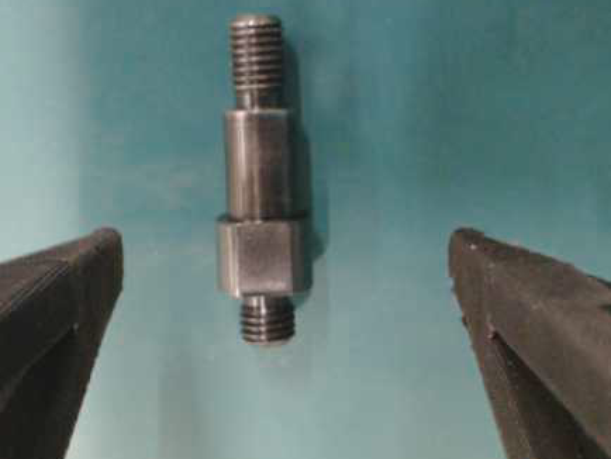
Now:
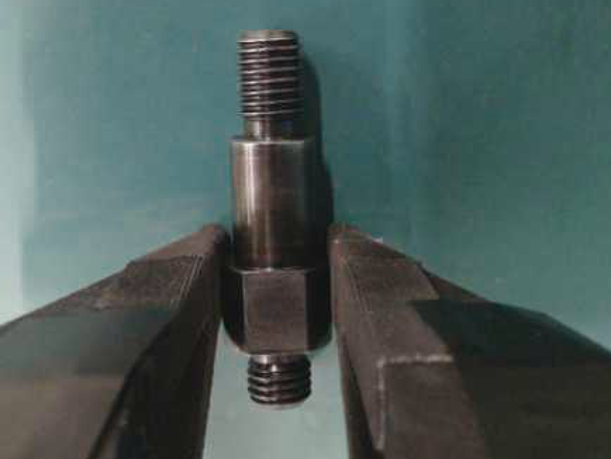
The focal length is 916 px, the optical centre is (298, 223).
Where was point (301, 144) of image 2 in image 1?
[286, 113]
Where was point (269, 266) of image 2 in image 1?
[258, 219]
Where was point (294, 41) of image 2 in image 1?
[278, 24]
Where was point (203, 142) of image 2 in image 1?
[197, 113]
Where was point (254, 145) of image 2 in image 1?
[244, 114]
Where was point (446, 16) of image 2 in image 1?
[411, 5]
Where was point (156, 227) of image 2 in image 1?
[154, 188]
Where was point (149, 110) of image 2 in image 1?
[150, 84]
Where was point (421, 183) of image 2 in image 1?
[388, 152]
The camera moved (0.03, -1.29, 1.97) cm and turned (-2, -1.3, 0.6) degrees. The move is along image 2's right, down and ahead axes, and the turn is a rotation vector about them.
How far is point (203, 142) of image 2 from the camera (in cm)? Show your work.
Same point in image 1: (197, 113)
Lens distortion: small
Corrected for the turn = (197, 113) rotated by (2, 1.3, -0.6) degrees = (216, 82)
Parallax in y = 82 − 142 = -60 px
Pixels from centre = 82 − 223 = -141 px
Depth = (focal length × move down − pixels from centre × move ahead) / parallax = (916 × (-1.29) − (-141) × 1.97) / (-60) = (-1181.64 − (-277.77)) / (-60) = -903.87 / (-60) = 15.1 cm
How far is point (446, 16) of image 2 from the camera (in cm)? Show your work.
Same point in image 1: (411, 5)
Lens distortion: small
Corrected for the turn = (411, 5) rotated by (2, 1.3, -0.6) degrees = (431, -31)
Parallax in y = -31 − 16 = -47 px
Pixels from centre = -31 − 223 = -254 px
Depth = (focal length × move down − pixels from centre × move ahead) / parallax = (916 × (-1.29) − (-254) × 1.97) / (-47) = (-1181.64 − (-500.38)) / (-47) = -681.26 / (-47) = 14.5 cm
